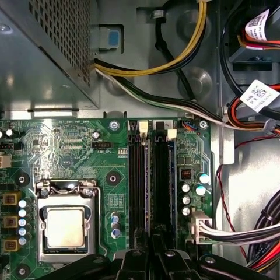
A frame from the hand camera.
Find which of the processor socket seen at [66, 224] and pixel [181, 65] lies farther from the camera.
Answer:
processor socket seen at [66, 224]
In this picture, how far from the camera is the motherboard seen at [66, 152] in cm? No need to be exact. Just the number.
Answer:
19
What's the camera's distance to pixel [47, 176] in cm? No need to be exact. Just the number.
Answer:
19
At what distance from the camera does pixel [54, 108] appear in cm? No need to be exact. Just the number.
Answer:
19
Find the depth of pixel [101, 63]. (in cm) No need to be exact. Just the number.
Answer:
18
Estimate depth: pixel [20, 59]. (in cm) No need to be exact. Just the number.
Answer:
8
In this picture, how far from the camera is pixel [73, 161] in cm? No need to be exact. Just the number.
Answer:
19
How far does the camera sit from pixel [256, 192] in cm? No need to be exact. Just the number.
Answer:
20
